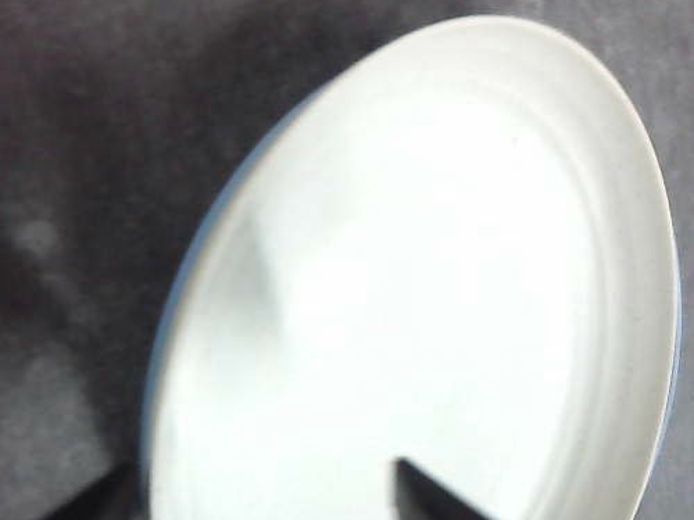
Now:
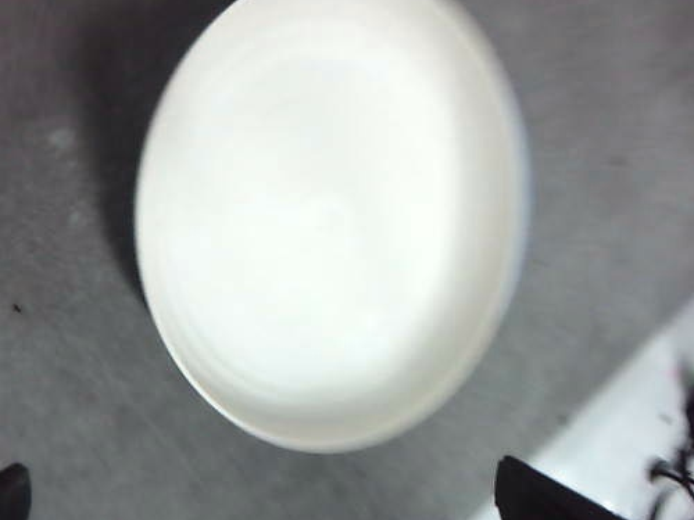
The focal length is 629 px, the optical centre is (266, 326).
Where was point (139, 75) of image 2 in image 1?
[177, 147]
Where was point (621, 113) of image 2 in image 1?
out of view
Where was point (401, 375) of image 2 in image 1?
out of view
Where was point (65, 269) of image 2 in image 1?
[11, 450]
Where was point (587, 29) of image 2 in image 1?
out of view
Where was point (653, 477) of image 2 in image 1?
out of view
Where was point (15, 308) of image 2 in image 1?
out of view
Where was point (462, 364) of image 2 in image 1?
out of view
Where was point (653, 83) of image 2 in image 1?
out of view
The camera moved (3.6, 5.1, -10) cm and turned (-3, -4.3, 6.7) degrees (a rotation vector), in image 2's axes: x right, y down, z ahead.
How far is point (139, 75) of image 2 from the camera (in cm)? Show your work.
Same point in image 1: (177, 147)
Lens distortion: small
Without the rotation = (177, 147) rotated by (3, 4.3, -6.7) degrees = (201, 122)
Disparity in x = 201 − 139 = 62 px
Pixels from centre = 201 − 266 = -65 px
Depth = (focal length × move right − pixels from centre × move ahead) / disparity = (629 × 3.6 − (-65) × (-10)) / 62 = (2264.4 − 650) / 62 = 1614.4 / 62 = 26.0 cm
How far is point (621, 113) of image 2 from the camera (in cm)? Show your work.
Same point in image 1: out of view, so can't triangulate
Estimated depth ≈ 37.7 cm
